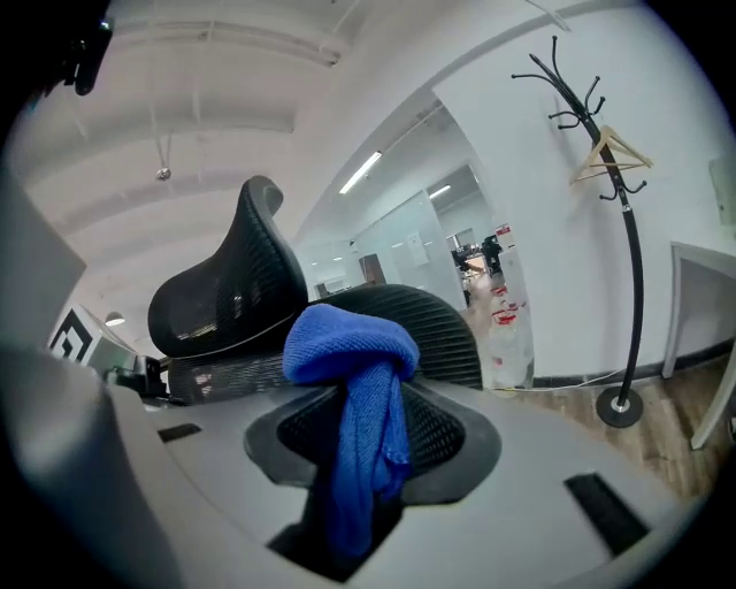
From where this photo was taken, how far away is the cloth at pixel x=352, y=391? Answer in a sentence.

The cloth at pixel x=352, y=391 sits 0.087 metres from the camera.

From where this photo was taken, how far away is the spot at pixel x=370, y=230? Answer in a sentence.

The spot at pixel x=370, y=230 sits 4.064 metres from the camera.

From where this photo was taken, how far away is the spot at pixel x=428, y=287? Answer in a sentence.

The spot at pixel x=428, y=287 sits 3.426 metres from the camera.

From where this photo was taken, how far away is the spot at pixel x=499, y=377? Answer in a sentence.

The spot at pixel x=499, y=377 sits 1.030 metres from the camera.

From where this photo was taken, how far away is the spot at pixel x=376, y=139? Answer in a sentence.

The spot at pixel x=376, y=139 sits 1.209 metres from the camera.

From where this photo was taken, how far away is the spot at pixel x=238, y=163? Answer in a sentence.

The spot at pixel x=238, y=163 sits 2.063 metres from the camera.

